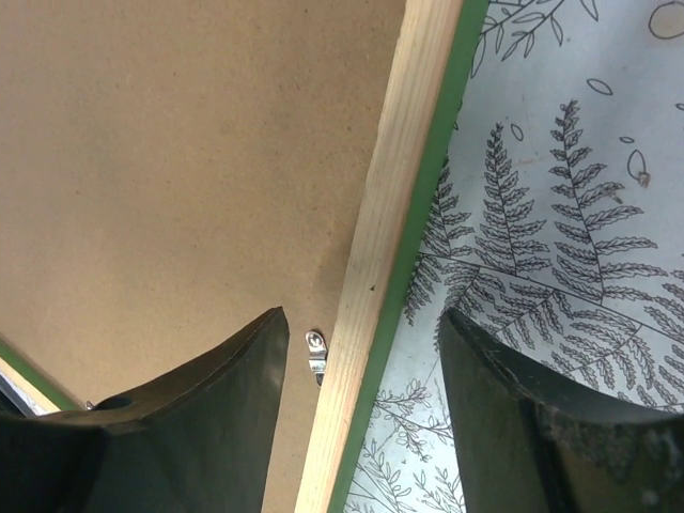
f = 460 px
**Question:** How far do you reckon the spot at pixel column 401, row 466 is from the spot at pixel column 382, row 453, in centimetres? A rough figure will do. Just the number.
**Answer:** 1

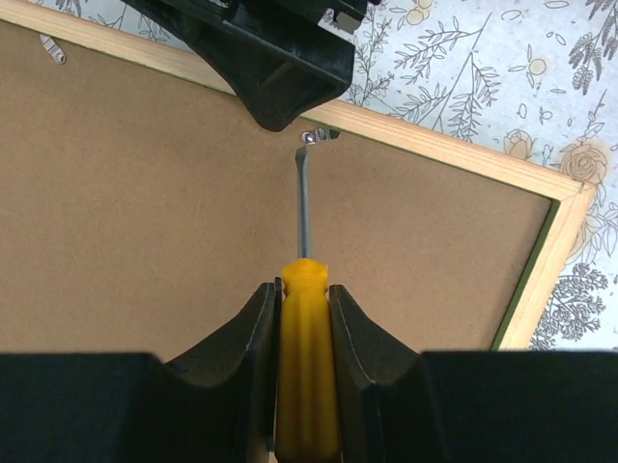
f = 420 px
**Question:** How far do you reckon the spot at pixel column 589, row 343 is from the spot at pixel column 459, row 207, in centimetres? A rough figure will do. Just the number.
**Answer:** 12

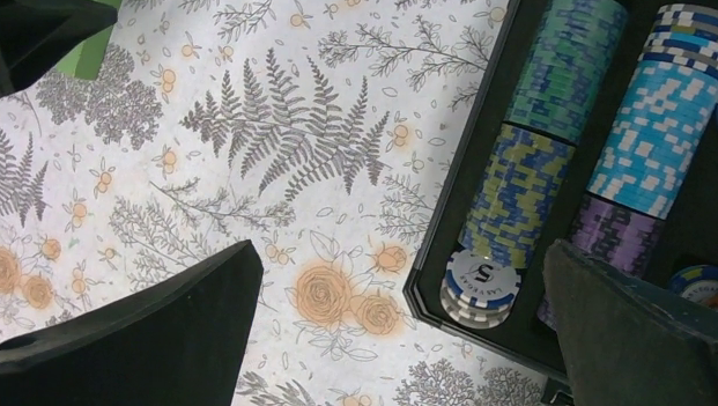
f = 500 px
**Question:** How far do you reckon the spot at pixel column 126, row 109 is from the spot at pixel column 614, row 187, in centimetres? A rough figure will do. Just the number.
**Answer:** 35

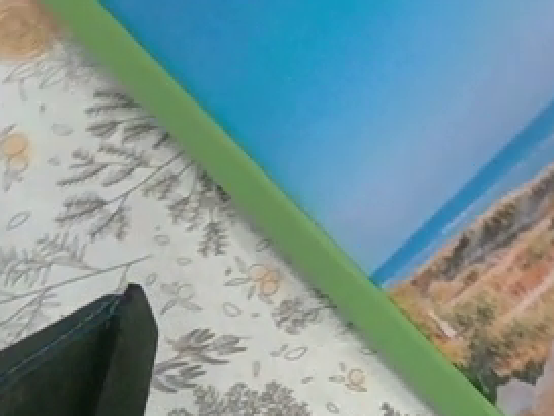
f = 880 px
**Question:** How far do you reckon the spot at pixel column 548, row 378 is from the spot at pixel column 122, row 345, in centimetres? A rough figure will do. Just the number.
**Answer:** 30

